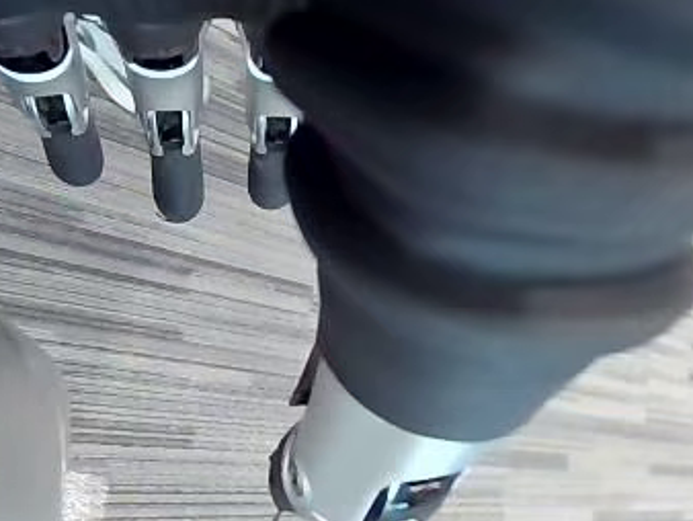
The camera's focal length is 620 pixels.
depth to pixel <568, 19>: 10.6cm
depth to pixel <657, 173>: 12.6cm
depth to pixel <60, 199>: 58.4cm
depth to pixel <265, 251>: 75.0cm
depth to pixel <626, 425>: 132.3cm
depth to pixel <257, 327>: 73.8cm
